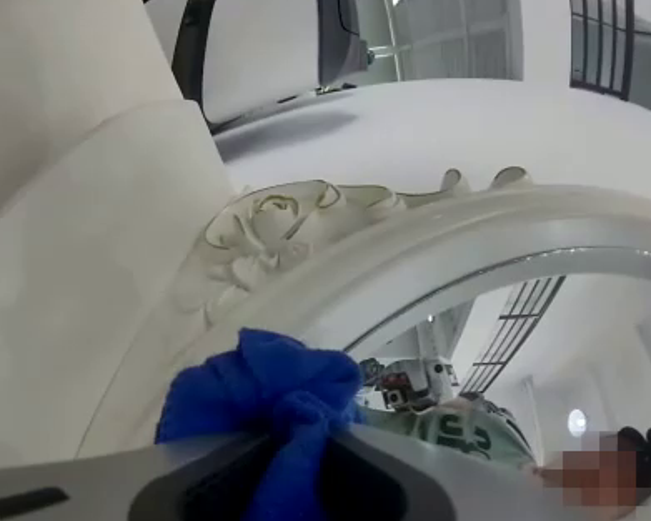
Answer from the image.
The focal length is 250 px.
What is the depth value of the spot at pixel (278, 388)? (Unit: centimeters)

It's 9.4 cm away.

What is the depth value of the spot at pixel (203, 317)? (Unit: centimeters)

It's 15.5 cm away.

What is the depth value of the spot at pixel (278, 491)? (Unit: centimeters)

It's 6.4 cm away.

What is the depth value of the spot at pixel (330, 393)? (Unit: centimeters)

It's 9.7 cm away.

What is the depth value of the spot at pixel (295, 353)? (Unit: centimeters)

It's 10.3 cm away.

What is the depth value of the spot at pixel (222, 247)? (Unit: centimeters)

It's 20.5 cm away.

